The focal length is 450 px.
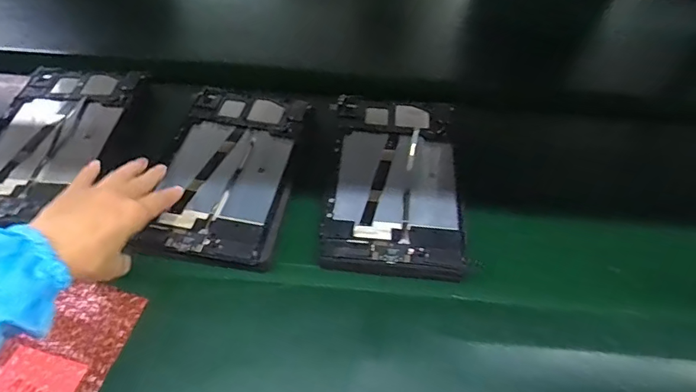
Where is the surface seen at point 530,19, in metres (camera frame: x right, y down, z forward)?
(0.329, -0.319, 0.814)

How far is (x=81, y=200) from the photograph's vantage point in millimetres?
383

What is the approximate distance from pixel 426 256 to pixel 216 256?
0.207m

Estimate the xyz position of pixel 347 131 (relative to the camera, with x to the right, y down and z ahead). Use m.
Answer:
(0.000, -0.079, 0.552)

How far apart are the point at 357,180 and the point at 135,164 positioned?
0.757 ft

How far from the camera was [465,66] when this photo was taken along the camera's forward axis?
91.0cm

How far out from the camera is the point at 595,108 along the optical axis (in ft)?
2.299

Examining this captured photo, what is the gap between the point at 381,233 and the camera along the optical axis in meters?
0.463

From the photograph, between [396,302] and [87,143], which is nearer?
[396,302]

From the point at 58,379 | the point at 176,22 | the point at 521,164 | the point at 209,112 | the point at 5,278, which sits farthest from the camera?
the point at 176,22

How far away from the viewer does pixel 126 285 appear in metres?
0.429

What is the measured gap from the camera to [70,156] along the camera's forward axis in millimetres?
515

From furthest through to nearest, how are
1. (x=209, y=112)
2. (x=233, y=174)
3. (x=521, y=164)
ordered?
1. (x=521, y=164)
2. (x=209, y=112)
3. (x=233, y=174)

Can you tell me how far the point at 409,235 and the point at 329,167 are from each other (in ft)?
0.415

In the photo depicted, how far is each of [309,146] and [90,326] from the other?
28.7 cm

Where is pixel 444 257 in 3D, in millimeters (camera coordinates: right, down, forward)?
(95, 60, 444)

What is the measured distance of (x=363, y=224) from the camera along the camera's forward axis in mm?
469

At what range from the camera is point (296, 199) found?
19.38 inches

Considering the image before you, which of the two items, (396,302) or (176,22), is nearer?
(396,302)

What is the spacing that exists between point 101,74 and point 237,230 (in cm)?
33.0

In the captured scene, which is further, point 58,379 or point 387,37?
point 387,37

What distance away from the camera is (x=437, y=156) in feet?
1.716

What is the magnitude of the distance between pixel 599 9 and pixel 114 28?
87.4cm
